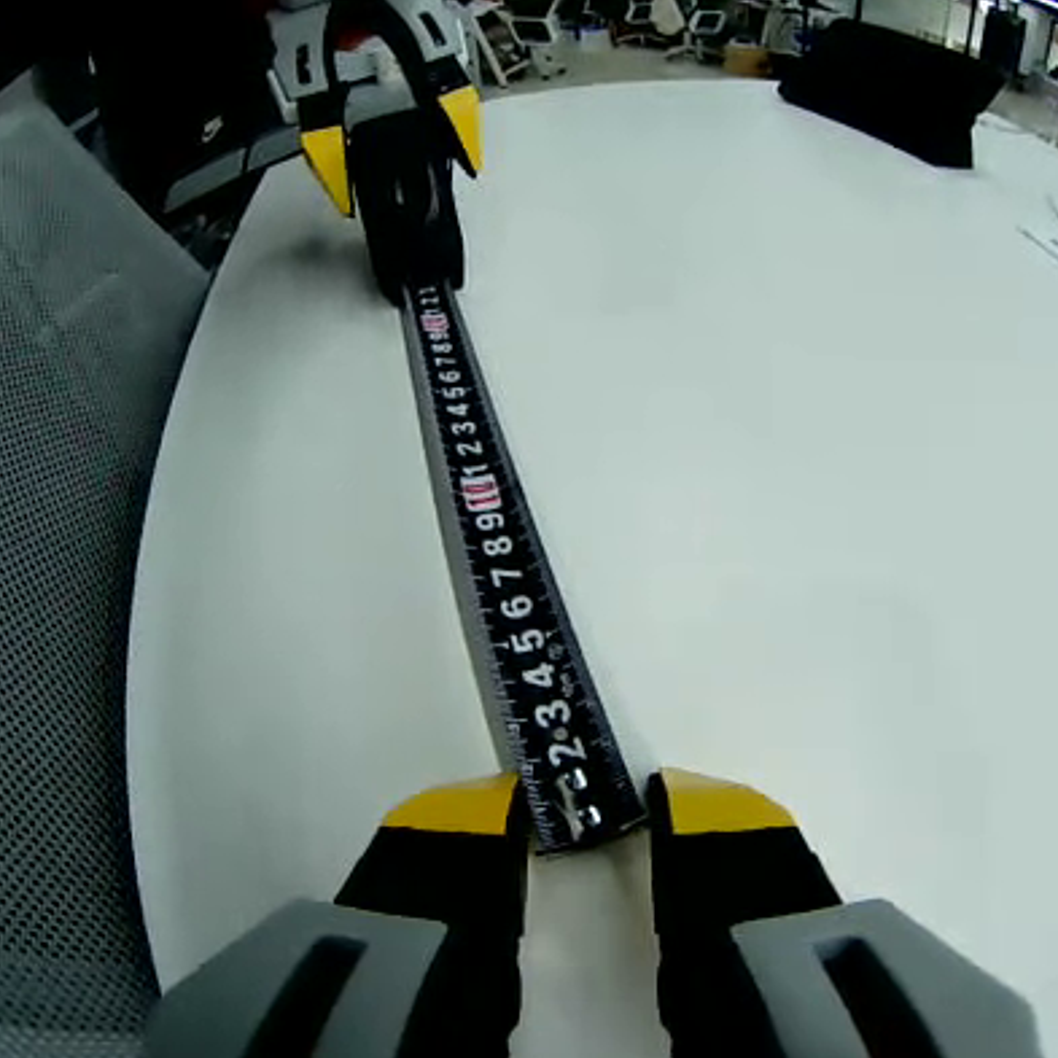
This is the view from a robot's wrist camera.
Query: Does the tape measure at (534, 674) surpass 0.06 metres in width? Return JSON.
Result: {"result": false}
